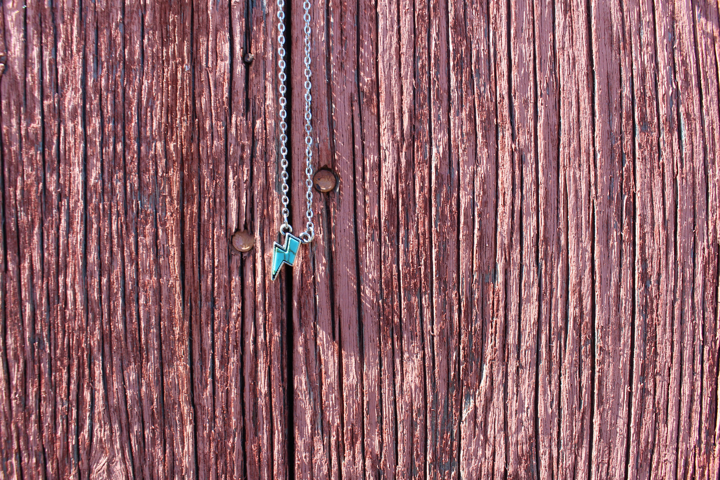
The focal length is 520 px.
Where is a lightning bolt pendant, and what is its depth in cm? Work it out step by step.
Position in the image: (284, 253)
Opposite edges: (270, 277), (294, 236)
Apparent span = √((294 - 270)² + (277 - 236)²) = 48 px
Real span ≈ 1.5 cm
Distance = focal length × real span / apparent span = 520 × 1.5 / 48 = 16.2 cm
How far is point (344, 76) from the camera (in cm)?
16.8
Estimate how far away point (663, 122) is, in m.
0.176
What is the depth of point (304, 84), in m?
0.167
